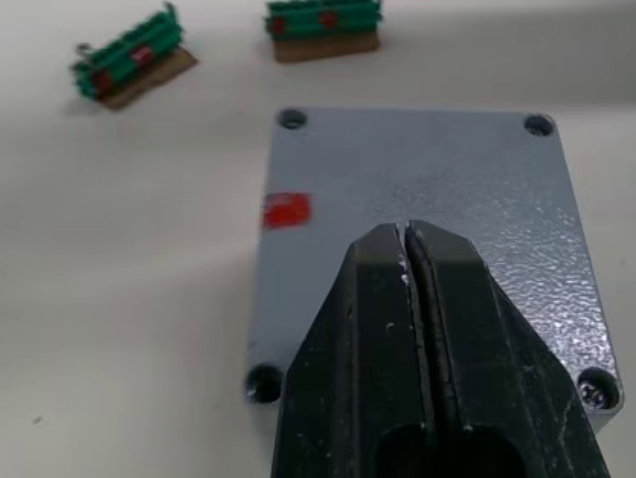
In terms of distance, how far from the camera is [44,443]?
0.147 meters

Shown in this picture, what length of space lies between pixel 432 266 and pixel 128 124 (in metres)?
0.162

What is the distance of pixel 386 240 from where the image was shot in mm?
99

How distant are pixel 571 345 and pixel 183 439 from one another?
3.58 inches

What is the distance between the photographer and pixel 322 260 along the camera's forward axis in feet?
0.401

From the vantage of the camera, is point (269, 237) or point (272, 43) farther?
point (272, 43)

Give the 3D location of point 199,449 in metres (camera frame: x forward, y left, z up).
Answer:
(0.145, 0.027, -0.049)

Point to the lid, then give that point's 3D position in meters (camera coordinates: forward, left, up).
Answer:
[415, 168], at (0.131, -0.022, 0.015)

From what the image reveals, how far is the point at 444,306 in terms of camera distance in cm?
6.9

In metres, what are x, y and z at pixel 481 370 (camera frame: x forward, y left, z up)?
(0.062, -0.017, -0.013)

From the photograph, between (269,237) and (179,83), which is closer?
(269,237)

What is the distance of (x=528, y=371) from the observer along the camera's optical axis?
62mm

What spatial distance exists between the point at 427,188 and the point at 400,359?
0.070 m

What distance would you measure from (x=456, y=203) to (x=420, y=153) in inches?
0.60

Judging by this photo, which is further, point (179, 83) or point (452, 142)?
point (179, 83)

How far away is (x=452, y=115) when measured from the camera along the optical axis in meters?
0.141

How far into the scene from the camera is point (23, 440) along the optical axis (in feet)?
0.487

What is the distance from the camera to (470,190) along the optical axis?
5.06 inches
